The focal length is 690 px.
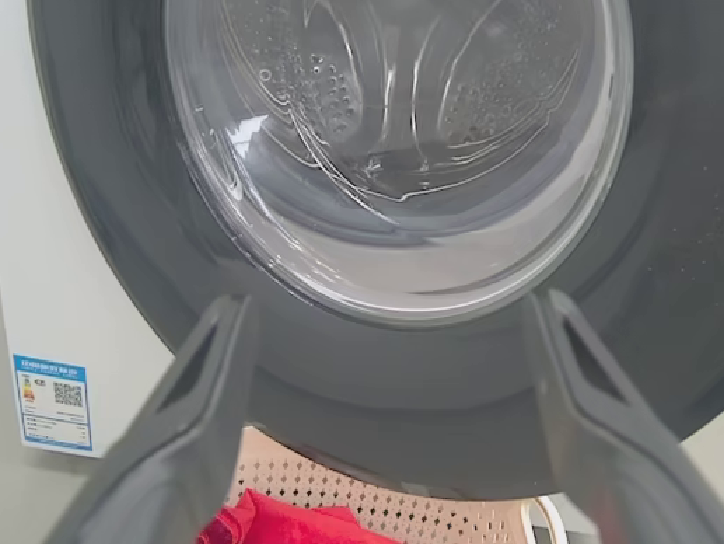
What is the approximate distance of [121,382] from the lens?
24.06 inches

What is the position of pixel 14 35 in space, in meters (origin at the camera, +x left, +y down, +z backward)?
(0.229, -0.156, -0.447)

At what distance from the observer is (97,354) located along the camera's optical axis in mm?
603

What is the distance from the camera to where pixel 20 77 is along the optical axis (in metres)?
0.47

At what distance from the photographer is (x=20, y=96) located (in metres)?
0.48

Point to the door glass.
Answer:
[399, 37]

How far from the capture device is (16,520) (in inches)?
23.67

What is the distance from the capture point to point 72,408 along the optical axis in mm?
628

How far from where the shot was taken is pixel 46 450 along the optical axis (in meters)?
0.67

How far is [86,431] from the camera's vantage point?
636mm

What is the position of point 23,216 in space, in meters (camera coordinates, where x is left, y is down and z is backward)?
(0.265, -0.044, -0.539)
